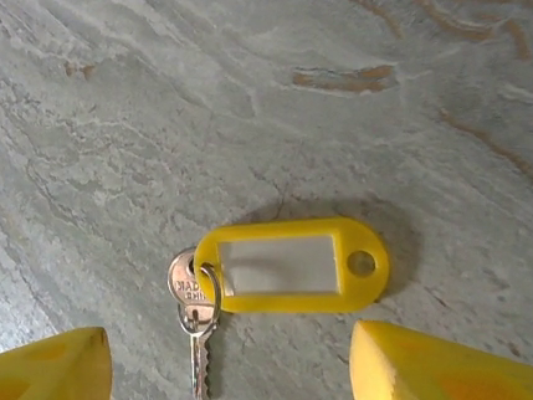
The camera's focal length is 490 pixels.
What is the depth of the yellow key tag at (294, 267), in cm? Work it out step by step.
Real size ≈ 4.8 cm
Endpoints: (196, 274), (388, 261)
Size in the image = √((388 - 196)² + (274 - 261)²) = 192 px
Depth = focal length × real size / size in the image = 490 × 4.8 / 192 = 12.2 cm
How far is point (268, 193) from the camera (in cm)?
12.1
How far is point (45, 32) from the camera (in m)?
0.154
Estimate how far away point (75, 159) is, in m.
0.150
